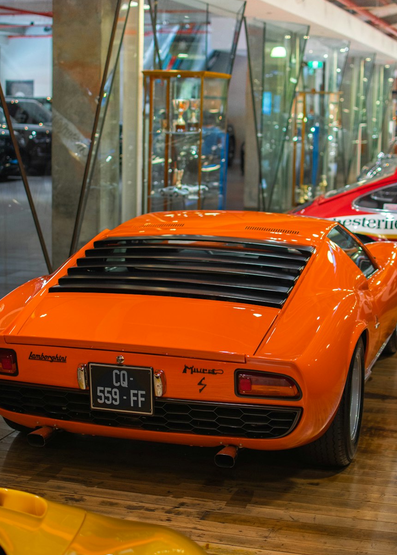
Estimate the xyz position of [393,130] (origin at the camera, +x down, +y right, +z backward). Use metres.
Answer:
(-5.73, 7.61, -29.61)

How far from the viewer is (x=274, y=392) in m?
2.87

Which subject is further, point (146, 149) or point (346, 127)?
point (346, 127)

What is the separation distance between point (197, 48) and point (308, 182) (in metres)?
7.07

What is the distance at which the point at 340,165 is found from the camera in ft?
65.3

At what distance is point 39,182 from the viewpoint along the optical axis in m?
7.57

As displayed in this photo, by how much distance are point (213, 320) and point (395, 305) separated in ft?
6.42

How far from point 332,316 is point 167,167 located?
6131 millimetres

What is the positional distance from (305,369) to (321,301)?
1.64 feet

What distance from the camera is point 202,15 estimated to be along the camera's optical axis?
990cm

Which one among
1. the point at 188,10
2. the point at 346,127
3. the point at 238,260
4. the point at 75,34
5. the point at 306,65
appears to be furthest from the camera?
the point at 346,127

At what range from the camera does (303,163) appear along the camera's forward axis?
52.0 ft

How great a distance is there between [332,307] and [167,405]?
84 centimetres

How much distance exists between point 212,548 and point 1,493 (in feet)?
3.51

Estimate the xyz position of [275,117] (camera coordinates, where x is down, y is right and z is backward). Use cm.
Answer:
(-290, 140, -1373)

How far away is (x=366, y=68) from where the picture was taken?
2160 cm

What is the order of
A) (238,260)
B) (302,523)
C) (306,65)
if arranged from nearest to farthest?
(302,523)
(238,260)
(306,65)

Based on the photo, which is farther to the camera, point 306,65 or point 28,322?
point 306,65

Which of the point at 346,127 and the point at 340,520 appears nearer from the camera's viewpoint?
the point at 340,520

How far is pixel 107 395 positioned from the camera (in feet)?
9.86

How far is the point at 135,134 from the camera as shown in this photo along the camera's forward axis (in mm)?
9105

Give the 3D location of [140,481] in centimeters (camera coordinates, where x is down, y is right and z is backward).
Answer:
(88, -25, -322)

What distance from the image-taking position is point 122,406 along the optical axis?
3.00 metres
